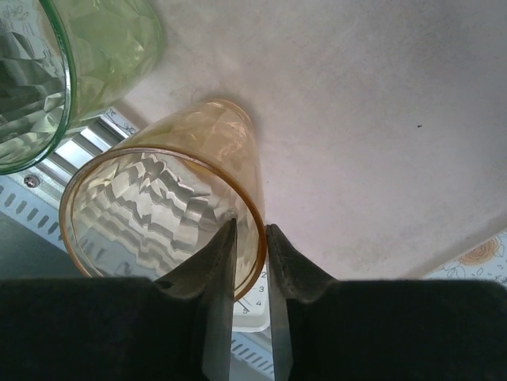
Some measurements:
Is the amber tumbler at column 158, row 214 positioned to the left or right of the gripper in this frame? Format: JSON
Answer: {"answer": "left"}
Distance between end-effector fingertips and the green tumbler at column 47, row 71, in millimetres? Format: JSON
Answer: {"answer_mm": 205}
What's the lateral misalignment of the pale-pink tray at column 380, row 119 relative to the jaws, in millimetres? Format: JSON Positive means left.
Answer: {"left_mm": -98}
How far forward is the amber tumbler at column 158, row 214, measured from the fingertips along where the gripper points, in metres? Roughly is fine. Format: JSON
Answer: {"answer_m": 0.02}
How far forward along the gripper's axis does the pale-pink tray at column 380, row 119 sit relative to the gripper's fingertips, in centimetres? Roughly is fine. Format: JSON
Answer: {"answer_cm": 11}
